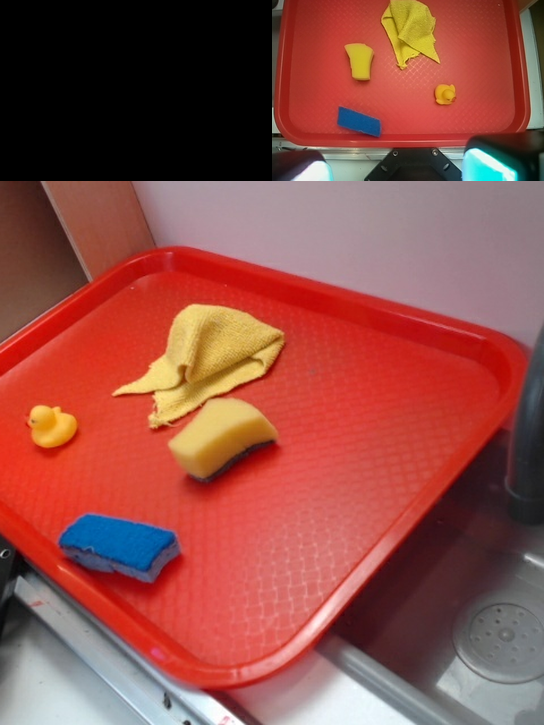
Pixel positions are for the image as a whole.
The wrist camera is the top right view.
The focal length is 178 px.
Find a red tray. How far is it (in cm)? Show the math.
Position in the image: (294, 55)
Edge pixels: (277, 60), (524, 56)
Apparent size = sqrt((524 - 277)**2 + (60 - 56)**2) = 247 px
True size ~ 40.7 cm
Depth = focal length * true size / apparent size = 178 * 40.7 / 247 = 29.3 cm
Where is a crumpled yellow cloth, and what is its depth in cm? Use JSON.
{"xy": [410, 29], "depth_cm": 26.9}
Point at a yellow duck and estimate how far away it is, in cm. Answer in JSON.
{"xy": [445, 95], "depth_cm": 26.6}
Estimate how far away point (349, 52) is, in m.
0.261
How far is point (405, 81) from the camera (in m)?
0.291
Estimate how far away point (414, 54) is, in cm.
29.3
